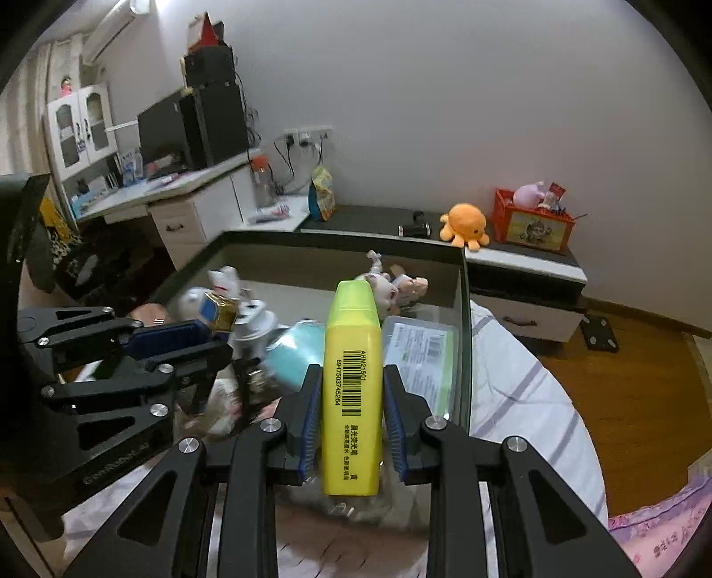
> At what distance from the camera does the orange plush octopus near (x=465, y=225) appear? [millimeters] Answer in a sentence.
Seen from the camera, the orange plush octopus near (x=465, y=225) lies at a depth of 861 millimeters.
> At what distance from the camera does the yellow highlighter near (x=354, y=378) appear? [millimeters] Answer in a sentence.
Seen from the camera, the yellow highlighter near (x=354, y=378) lies at a depth of 104 millimeters.
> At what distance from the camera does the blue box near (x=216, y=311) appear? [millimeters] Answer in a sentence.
Seen from the camera, the blue box near (x=216, y=311) lies at a depth of 150 millimeters.
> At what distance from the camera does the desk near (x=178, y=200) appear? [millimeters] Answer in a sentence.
Seen from the camera, the desk near (x=178, y=200) lies at a depth of 825 millimeters.
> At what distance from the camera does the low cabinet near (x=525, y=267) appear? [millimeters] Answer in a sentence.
Seen from the camera, the low cabinet near (x=525, y=267) lies at a depth of 801 millimeters.
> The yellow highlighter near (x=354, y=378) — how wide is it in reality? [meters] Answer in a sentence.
From the image, the width of the yellow highlighter near (x=354, y=378) is estimated at 0.023 meters.
